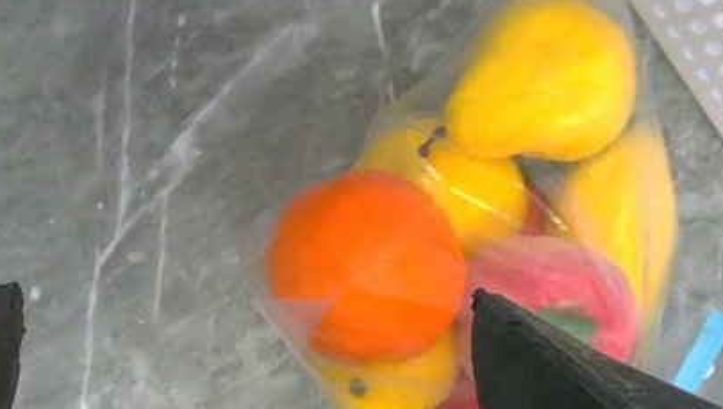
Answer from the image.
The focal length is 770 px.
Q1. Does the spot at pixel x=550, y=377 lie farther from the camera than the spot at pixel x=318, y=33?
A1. no

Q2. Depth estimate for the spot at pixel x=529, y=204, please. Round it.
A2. 34 cm

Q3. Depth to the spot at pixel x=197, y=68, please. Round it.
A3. 37 cm

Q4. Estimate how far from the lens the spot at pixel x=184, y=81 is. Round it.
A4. 36 cm

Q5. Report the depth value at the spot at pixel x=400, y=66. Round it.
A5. 41 cm

